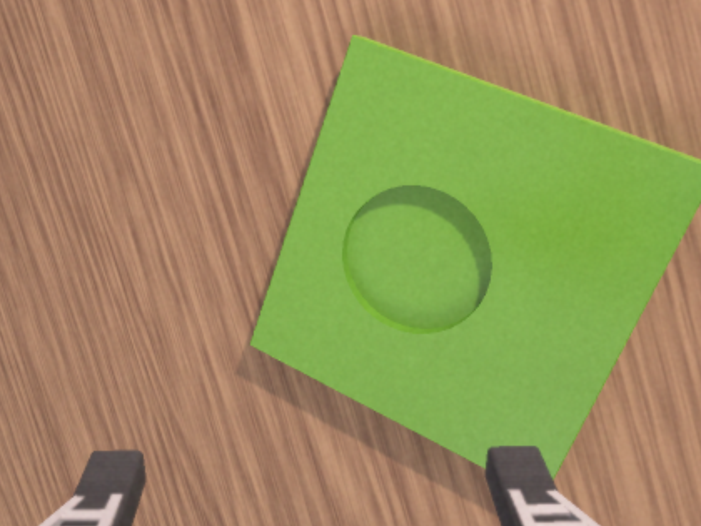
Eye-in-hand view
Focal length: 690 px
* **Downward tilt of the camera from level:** 66 deg
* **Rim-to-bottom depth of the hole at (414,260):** 0.005 m
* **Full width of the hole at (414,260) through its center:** 0.051 m
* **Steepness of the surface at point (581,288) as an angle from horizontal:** 0 deg
